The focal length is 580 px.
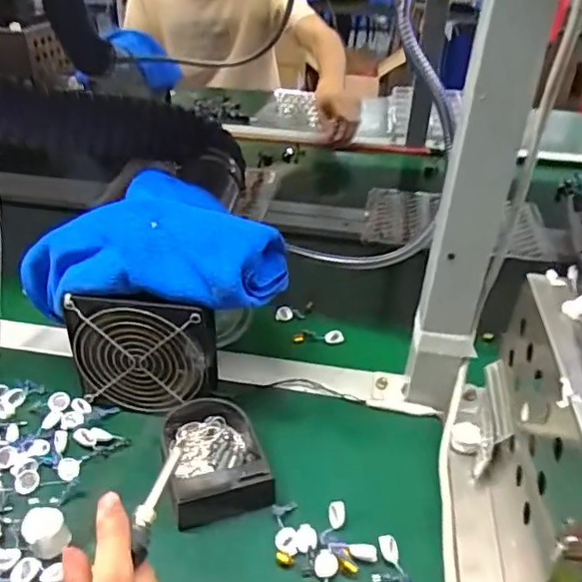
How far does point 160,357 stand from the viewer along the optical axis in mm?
489

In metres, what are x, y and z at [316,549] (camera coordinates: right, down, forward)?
(0.018, 0.184, 0.414)

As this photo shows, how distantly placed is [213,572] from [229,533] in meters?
0.031

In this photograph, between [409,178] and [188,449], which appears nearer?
[188,449]

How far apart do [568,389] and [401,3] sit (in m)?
0.294

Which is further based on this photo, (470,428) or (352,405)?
(352,405)

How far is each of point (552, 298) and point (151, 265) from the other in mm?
301

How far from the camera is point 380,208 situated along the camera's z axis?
940mm

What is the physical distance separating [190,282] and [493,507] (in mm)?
291

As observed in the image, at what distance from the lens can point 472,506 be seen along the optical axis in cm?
45.1

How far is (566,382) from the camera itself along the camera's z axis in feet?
1.138

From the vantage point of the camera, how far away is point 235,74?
113.2 cm

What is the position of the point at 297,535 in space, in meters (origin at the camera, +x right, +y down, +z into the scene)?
(0.005, 0.179, 0.425)

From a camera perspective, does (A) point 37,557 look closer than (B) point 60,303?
Yes

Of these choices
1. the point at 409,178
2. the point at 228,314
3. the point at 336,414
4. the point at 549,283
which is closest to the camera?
the point at 549,283

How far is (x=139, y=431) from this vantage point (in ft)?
1.651

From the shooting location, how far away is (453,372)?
1.722 feet

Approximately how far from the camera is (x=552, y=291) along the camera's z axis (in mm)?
432

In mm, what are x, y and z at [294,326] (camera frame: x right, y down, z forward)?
(4, 41, 672)

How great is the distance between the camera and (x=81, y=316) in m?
0.475

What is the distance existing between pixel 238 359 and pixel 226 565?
0.228 metres

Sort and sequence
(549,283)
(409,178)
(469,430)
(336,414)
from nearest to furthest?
(549,283) < (469,430) < (336,414) < (409,178)

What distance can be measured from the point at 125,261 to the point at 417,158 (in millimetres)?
853
